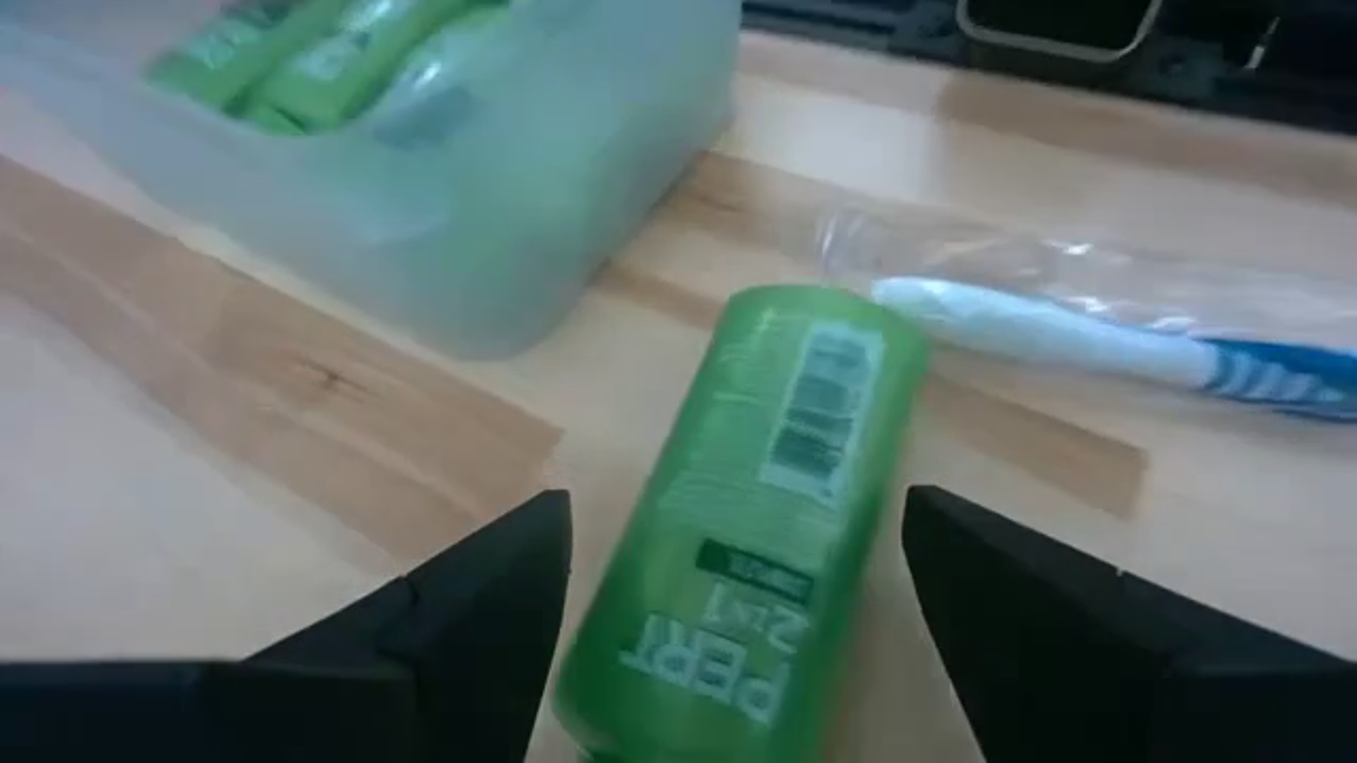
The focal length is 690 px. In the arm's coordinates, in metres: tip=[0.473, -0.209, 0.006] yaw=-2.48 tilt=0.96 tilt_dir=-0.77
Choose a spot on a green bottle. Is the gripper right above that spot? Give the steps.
Green bottle: at (755, 539)
Spot straight below the gripper: (746, 508)
Error right in the picture: about 0.003 m
Error up in the picture: about -0.010 m
Picture right, in the arm's axes = (cos(yaw), sin(yaw)) = (cos(-2.48), sin(-2.48)) = (-0.789, -0.614)
Picture up, in the arm's axes = (-sin(yaw), cos(yaw)) = (0.614, -0.789)
Move = error right * picture right + error up * picture up = 0.003 * (-0.789, -0.614) + (-0.010) * (0.614, -0.789) = (-0.009, 0.006) m
New position = tip + move = (0.473, -0.209) + (-0.009, 0.006) = (0.464, -0.203) m
Length of the move = sqrt((-0.009)^2 + 0.006^2) = 0.011 m
Lined up (within 0.02 m)? 0.011 < 0.02, so yes
